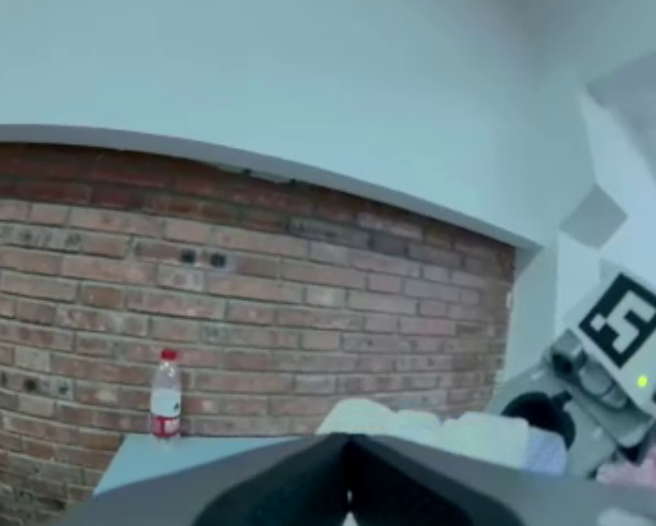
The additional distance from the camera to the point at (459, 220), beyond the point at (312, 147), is 19.4 centimeters.
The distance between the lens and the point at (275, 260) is 71.8 centimeters.
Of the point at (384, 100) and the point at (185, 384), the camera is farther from the point at (384, 100).
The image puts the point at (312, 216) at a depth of 76.4 centimeters.
